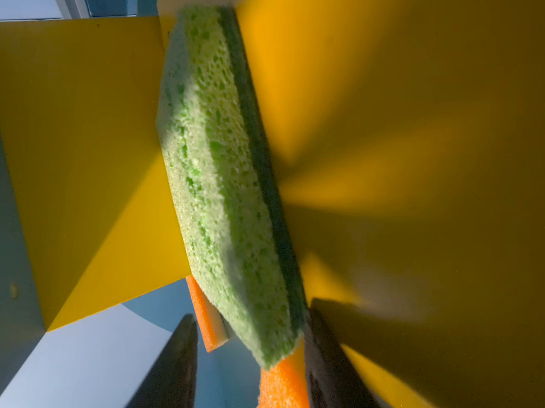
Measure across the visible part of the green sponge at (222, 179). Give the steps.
Actual span: about 11.6 cm
Endpoints: (181, 11), (268, 368)
Span in pixels = sqrt((268 - 181)^2 + (368 - 11)^2) = 367 px
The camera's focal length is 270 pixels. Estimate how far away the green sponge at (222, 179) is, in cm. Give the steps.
Distance = focal length * actual span / span in pixels = 270 * 11.6 / 367 = 8.5 cm
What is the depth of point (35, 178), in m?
0.186
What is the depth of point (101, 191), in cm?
19.9
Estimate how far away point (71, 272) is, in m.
0.187
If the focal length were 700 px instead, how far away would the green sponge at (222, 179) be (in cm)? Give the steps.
Distance = focal length * actual span / span in pixels = 700 * 11.6 / 367 = 22.1 cm
